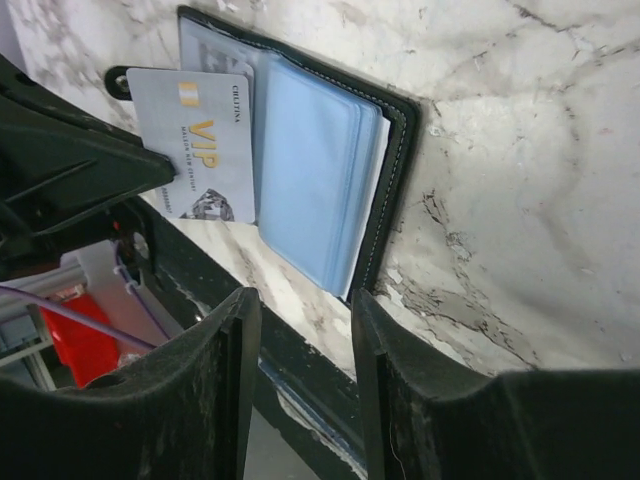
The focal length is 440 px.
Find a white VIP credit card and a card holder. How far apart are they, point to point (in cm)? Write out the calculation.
White VIP credit card: at (191, 104), depth ≈ 20.1 cm
Card holder: at (336, 127), depth ≈ 17.2 cm
Difference in the image plane ≈ 6.9 cm
Depth difference = 20.1 - 17.2 = 2.9 cm
Total distance = √(difference in the image plane² + depth difference²) = √(6.9² + 2.9²) = 7.5 cm
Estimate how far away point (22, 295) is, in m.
0.391
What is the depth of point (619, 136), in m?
0.111
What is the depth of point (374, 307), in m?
0.121
